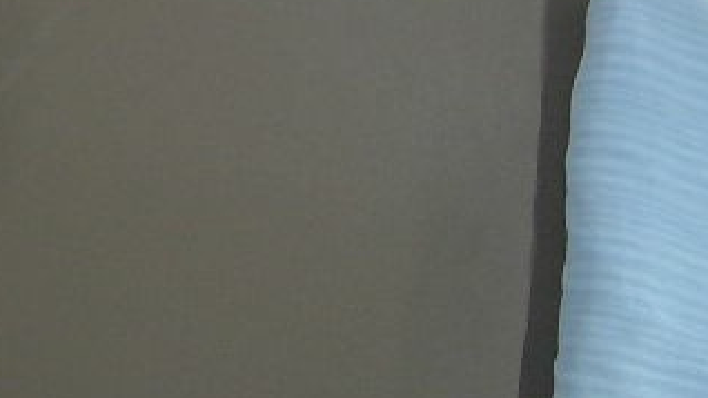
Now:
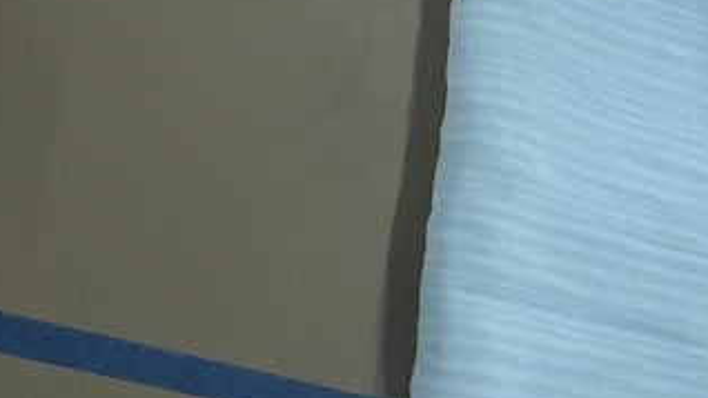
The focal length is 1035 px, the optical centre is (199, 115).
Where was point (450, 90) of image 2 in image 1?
[570, 238]
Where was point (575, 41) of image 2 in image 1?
[682, 189]
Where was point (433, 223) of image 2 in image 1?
[560, 365]
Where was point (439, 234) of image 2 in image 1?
[568, 377]
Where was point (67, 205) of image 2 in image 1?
[233, 355]
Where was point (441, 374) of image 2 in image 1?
out of view
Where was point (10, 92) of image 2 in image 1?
[180, 251]
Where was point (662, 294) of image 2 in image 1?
out of view
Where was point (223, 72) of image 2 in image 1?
[366, 226]
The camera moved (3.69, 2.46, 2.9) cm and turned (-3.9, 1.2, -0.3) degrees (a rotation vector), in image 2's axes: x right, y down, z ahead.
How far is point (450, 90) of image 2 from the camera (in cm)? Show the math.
Same point in image 1: (570, 238)
Lens distortion: small
Corrected for the turn = (570, 238) rotated by (3.9, -1.2, 0.3) degrees = (543, 168)
Disparity in x = 543 − 450 = 93 px
Pixels from centre = 543 − 199 = 344 px
Depth = (focal length × move right − pixels from centre × move ahead) ÷ disparity = (1035 × 3.69 − 344 × 2.9) ÷ 93 = (3819.15 − 997.6) ÷ 93 = 2821.55 ÷ 93 = 30.3 cm
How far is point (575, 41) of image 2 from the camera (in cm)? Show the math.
Same point in image 1: (682, 189)
Lens distortion: small
Corrected for the turn = (682, 189) rotated by (3.9, -1.2, 0.3) degrees = (654, 120)
Disparity in x = 654 − 575 = 79 px
Pixels from centre = 654 − 199 = 455 px
Depth = (focal length × move right − pixels from centre × move ahead) ÷ disparity = (1035 × 3.69 − 455 × 2.9) ÷ 79 = (3819.15 − 1319.5) ÷ 79 = 2499.65 ÷ 79 = 31.6 cm
